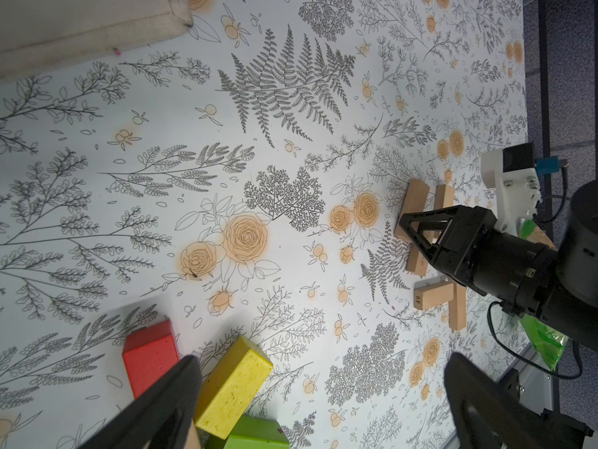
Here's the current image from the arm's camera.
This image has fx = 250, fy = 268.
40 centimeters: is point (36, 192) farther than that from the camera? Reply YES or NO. NO.
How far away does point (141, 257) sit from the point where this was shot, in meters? Around 0.196 meters.
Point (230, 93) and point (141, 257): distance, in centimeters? Approximately 14.2 centimeters.
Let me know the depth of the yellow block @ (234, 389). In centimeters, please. Around 20.2 centimeters.
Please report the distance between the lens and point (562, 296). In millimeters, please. The camera is 177 millimeters from point (562, 296).
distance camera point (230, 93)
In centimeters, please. Close to 22.1 centimeters.
